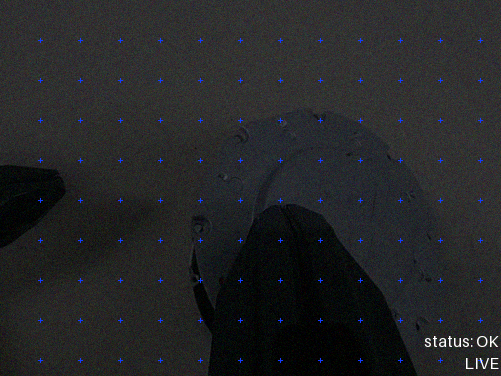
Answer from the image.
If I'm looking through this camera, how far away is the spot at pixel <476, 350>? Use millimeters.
155 mm
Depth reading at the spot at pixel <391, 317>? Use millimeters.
64 mm
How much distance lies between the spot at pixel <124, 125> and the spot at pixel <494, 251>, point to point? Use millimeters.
220 mm
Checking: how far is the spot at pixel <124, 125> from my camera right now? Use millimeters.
232 mm
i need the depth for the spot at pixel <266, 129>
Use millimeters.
114 mm
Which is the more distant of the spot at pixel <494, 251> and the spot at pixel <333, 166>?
The spot at pixel <494, 251>
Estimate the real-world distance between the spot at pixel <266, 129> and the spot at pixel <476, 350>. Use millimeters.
132 mm
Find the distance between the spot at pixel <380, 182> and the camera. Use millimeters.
120 mm
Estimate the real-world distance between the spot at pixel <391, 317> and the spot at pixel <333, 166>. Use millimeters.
59 mm
